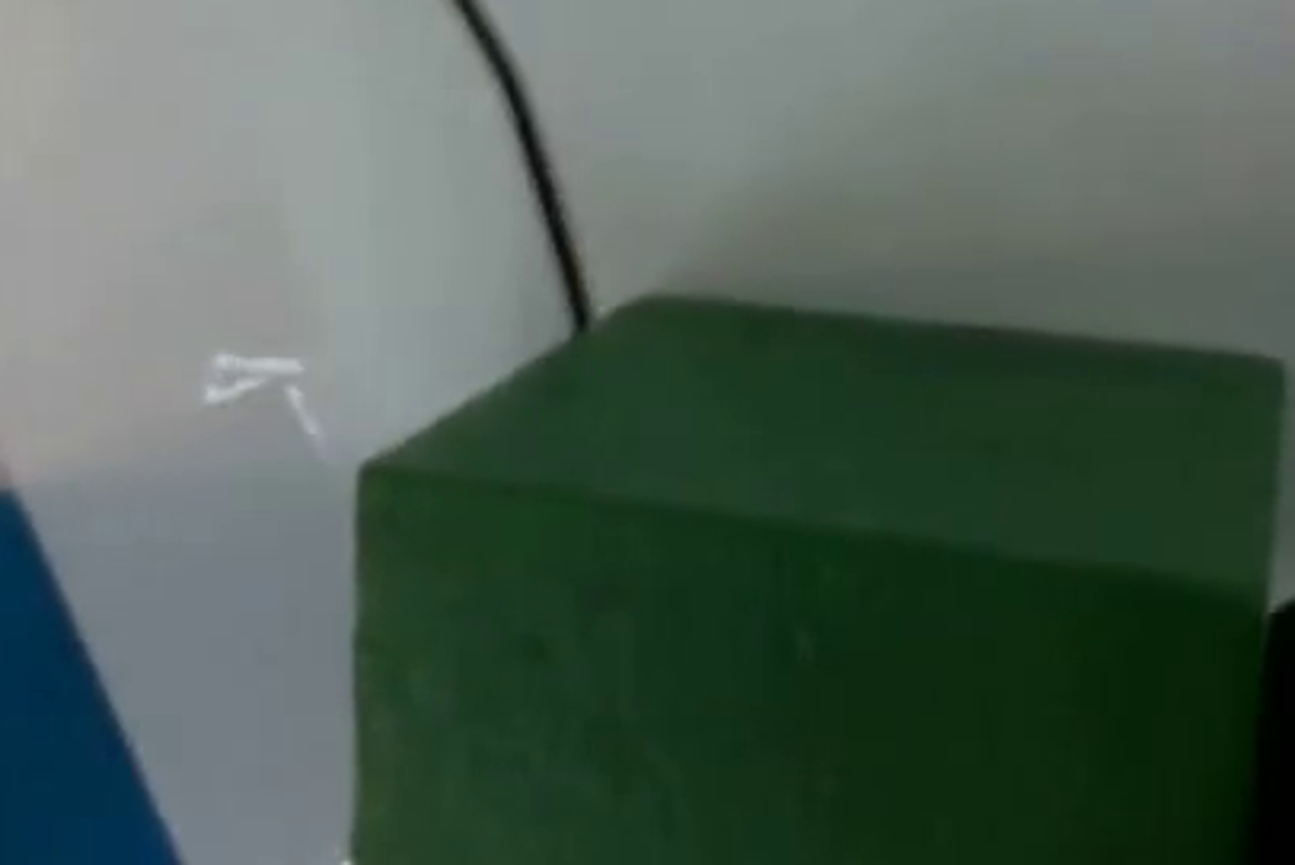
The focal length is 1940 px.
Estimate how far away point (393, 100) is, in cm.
16.5
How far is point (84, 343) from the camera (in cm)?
17.8
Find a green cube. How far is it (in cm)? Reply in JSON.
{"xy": [767, 614], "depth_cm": 10.3}
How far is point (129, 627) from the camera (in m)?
0.180
